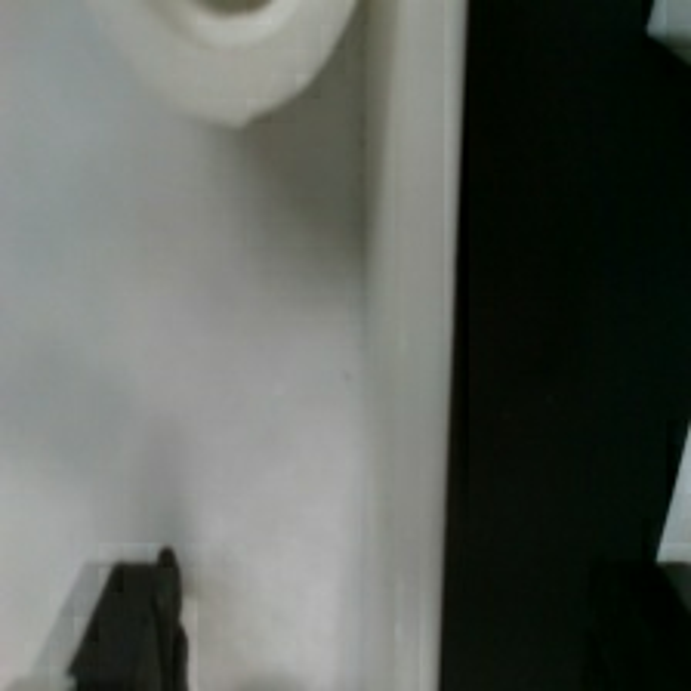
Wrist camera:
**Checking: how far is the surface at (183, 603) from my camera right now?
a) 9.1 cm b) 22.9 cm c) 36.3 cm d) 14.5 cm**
a

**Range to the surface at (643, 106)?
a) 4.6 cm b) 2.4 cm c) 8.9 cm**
c

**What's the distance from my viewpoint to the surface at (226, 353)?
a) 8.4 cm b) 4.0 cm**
a

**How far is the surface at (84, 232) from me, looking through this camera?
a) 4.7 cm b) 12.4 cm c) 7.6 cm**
c

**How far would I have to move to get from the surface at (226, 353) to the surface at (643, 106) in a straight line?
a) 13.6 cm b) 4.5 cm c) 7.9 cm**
c

